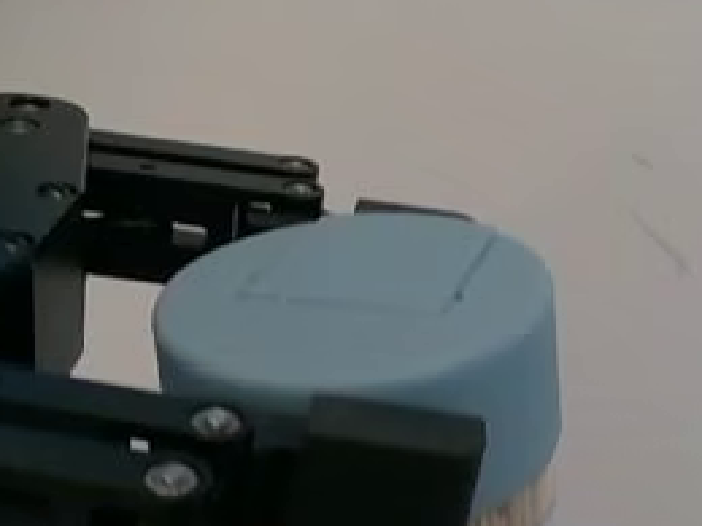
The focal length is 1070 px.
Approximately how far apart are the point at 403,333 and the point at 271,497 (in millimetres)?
25

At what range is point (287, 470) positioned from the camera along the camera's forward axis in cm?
11.8

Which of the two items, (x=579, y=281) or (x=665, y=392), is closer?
(x=665, y=392)

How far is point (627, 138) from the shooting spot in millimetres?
462

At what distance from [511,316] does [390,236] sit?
29mm

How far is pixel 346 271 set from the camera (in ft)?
0.456

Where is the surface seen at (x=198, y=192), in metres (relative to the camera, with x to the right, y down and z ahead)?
(-0.024, -0.011, 0.168)

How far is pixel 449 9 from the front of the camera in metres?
0.540

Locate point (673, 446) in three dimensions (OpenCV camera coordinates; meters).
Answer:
(0.129, 0.073, 0.416)

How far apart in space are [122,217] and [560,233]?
0.327 metres

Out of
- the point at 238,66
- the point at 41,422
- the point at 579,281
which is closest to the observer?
the point at 41,422

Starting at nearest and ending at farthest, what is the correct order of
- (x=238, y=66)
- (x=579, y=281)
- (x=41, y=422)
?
(x=41, y=422), (x=579, y=281), (x=238, y=66)

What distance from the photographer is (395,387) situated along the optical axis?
0.109 metres

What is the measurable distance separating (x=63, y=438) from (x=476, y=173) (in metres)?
0.408

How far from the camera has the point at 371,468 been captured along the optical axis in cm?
11.6

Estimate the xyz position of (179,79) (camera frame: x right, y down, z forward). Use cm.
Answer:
(-10.3, -11.1, 65.6)

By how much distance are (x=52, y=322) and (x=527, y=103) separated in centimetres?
38.1

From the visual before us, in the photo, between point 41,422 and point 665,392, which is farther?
point 665,392

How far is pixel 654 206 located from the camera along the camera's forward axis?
0.447 m

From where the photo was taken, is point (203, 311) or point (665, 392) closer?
point (203, 311)

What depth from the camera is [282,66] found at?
1.981 feet

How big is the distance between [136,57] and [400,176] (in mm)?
237

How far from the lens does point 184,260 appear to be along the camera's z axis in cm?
17.3
